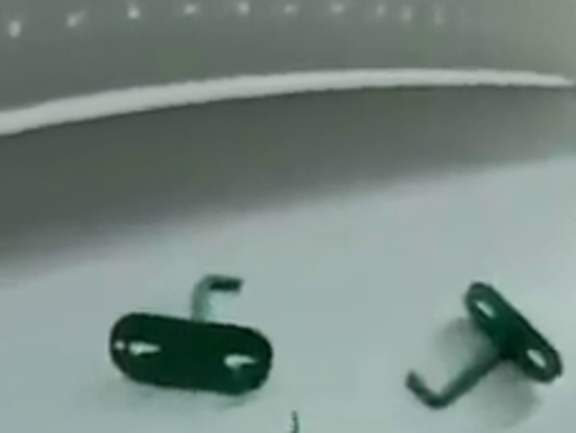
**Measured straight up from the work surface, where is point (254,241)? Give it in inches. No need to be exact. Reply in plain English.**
Relative to the work surface, the height of point (254,241) is 0 inches.

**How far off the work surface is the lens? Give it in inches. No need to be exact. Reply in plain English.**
The lens's height over the work surface is 5 inches.

